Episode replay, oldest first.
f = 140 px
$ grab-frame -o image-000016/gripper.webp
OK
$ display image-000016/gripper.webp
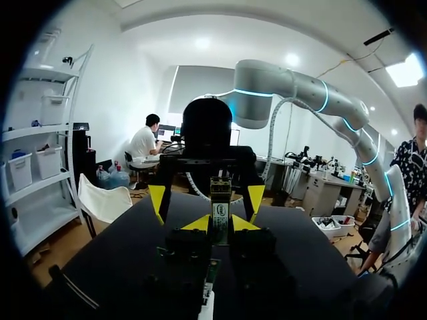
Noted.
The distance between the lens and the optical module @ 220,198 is 4.1 inches.
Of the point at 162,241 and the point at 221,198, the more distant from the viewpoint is the point at 162,241.
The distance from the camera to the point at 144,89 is 90.9 inches.
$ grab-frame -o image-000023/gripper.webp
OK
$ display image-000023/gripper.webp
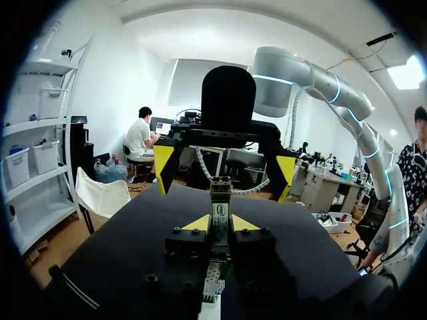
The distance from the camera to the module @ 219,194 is 4.1 inches.
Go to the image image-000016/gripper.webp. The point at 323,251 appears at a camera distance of 10.7 inches.
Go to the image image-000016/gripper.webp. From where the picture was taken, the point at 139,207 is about 15.8 inches away.
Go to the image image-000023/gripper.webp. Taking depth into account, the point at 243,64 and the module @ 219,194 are 126.3 inches apart.
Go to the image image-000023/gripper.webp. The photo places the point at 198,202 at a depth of 18.7 inches.
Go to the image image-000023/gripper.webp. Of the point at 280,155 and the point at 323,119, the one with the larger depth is the point at 323,119.
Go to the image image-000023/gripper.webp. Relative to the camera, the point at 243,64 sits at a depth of 96.1 inches.
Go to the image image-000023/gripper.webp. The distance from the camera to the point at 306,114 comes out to 98.1 inches.
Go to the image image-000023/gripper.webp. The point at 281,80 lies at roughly 9.4 inches from the camera.
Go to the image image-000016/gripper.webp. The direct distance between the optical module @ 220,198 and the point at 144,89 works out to 123.0 inches.
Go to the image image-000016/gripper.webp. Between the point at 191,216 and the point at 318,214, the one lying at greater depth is the point at 318,214.
